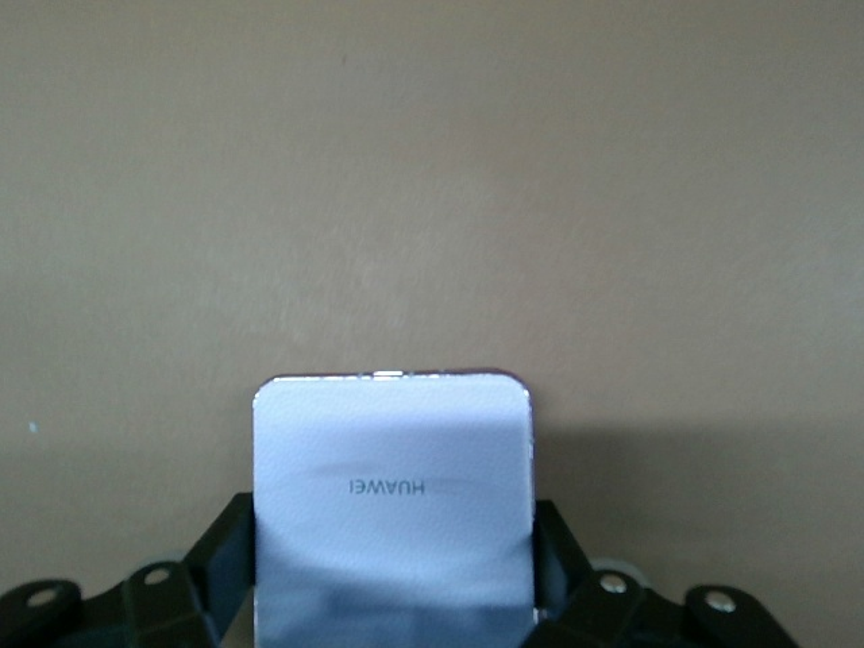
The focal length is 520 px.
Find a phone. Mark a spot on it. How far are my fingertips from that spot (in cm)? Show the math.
Where the fingertips would meet: at (401, 516), depth ≈ 16.4 cm
Phone: at (394, 475), depth ≈ 13.7 cm
Ahead = object depth - fingertip depth = 13.7 - 16.4 = -2.7 cm
Right of the fingertips ≈ 0.0 cm
Down from the fingertips ≈ -2.1 cm
Total distance = √(ahead² + right² + down²) = √((-2.7)² + 0.0² + (-2.1)²) = 3.4 cm
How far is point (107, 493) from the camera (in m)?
0.16
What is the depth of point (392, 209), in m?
0.17
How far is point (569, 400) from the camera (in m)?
0.16
